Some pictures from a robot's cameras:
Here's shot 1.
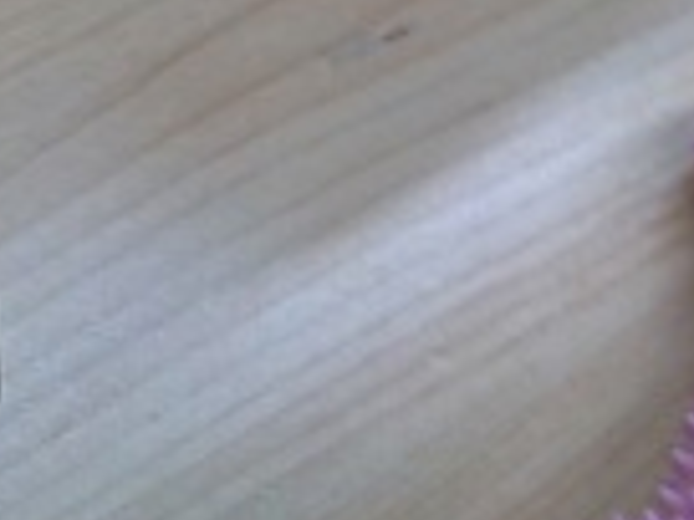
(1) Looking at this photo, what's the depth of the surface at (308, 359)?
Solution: Around 180 millimetres.
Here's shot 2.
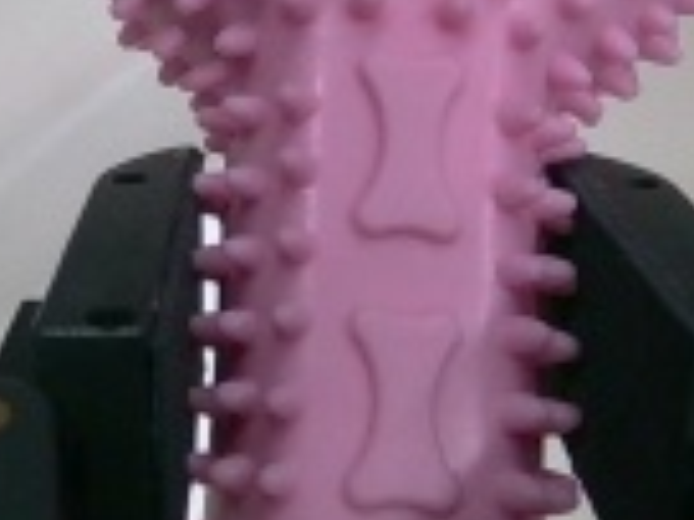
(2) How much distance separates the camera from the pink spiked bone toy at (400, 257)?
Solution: Around 86 millimetres.
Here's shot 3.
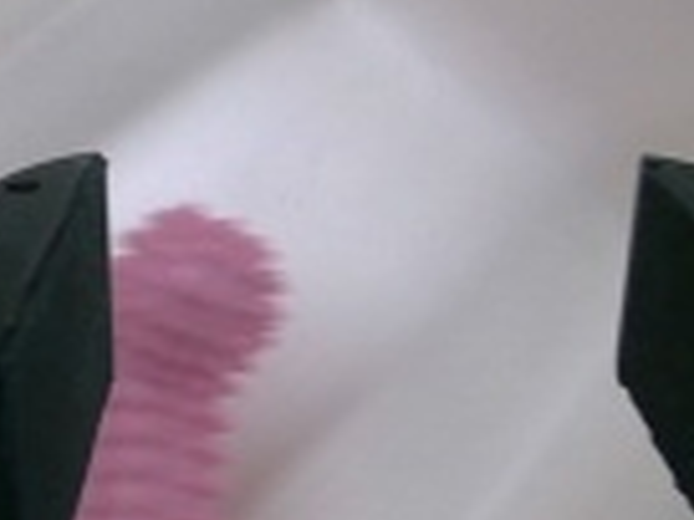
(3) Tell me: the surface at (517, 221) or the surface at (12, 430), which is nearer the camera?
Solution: The surface at (12, 430).
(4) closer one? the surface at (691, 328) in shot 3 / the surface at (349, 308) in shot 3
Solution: The surface at (691, 328) in shot 3.
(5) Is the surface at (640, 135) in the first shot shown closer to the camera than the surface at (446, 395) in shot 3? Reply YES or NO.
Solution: YES.
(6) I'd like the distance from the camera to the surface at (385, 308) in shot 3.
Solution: Around 255 millimetres.
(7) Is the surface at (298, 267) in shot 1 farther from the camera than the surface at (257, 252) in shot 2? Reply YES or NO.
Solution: YES.
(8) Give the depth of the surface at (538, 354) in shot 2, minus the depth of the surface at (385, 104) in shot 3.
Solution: -179 millimetres.
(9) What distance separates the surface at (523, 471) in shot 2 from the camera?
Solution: Around 85 millimetres.
